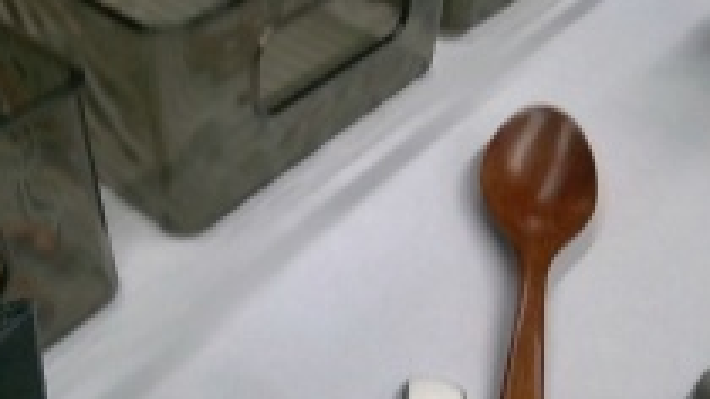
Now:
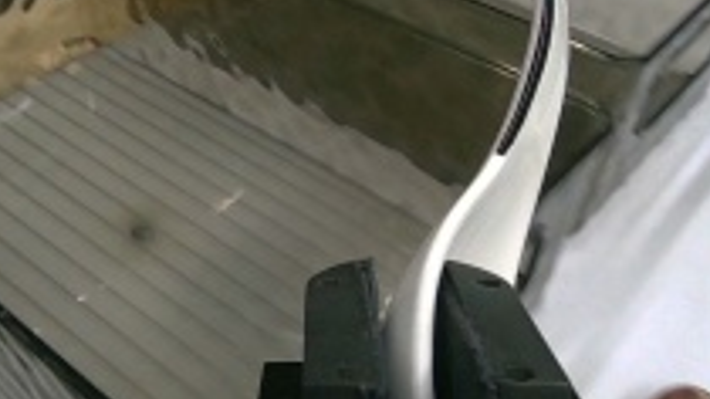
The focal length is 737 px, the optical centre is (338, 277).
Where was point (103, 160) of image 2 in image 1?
out of view
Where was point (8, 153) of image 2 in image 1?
out of view
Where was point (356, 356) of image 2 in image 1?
on the gripper
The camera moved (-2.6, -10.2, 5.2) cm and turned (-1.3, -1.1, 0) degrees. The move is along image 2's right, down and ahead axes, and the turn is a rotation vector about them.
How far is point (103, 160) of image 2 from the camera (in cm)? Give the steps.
Same point in image 1: out of view, so can't triangulate
Depth ~ 29.9 cm
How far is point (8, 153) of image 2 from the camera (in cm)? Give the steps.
Same point in image 1: out of view, so can't triangulate
Depth ~ 30.0 cm
